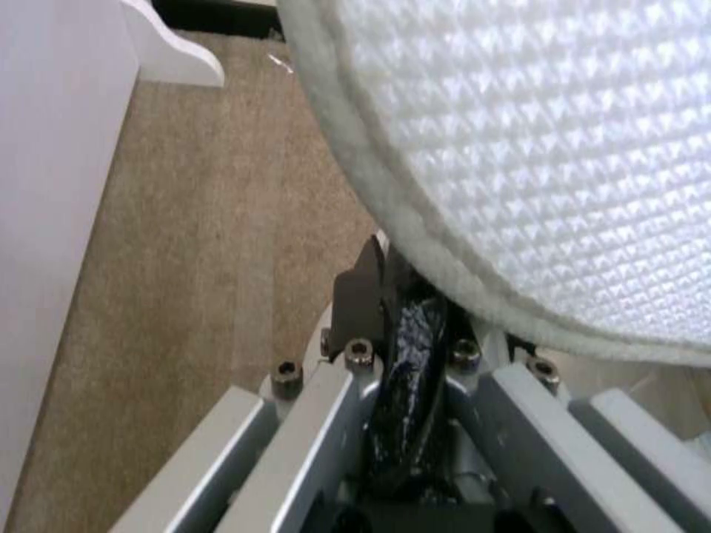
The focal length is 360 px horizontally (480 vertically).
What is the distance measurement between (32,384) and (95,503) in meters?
0.113

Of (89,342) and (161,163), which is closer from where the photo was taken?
(89,342)

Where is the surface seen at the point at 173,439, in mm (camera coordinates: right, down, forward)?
(-206, 148, 411)

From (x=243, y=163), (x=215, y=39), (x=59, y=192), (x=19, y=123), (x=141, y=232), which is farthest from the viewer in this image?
(x=215, y=39)

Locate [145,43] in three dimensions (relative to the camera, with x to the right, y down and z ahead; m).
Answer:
(-0.339, -0.270, 0.582)

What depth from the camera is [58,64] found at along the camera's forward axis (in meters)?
0.403

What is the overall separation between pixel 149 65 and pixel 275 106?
0.213 meters

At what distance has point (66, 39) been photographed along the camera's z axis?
41.6 cm

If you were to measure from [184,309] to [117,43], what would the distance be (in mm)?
324

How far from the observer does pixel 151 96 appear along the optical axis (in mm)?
604

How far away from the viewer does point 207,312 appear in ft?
1.556

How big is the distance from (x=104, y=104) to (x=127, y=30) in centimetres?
12.5

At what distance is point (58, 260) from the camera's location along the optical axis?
0.408m

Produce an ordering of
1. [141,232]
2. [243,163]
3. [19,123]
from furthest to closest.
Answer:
[243,163] → [141,232] → [19,123]

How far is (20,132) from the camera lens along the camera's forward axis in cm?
34.8

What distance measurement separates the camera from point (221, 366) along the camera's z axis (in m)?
0.450

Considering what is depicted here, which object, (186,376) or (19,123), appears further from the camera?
(186,376)

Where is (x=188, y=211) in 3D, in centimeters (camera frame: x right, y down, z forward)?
(-24.3, -6.0, 52.9)

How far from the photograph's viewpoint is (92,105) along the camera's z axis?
1.548ft

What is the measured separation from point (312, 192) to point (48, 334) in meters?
0.358

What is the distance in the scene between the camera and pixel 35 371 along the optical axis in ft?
1.238

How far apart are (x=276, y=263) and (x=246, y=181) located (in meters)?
0.122

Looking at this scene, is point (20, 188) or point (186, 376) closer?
point (20, 188)
